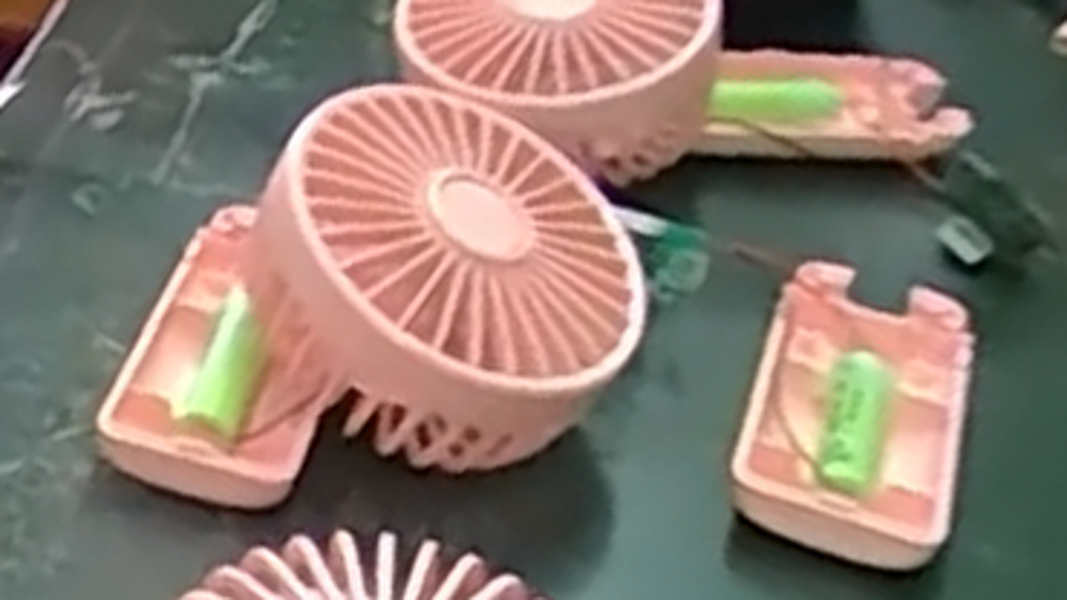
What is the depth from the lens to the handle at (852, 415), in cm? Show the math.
Edges: (922, 285), (848, 561)
Actual size parallel to the image plane ≈ 6.8 cm
Size in the image = √((922 − 848)² + (561 − 285)²) = 286 px
Focal length ≈ 1940 px
Depth = focal length × actual size / size in the image = 1940 × 6.8 / 286 = 46.1 cm
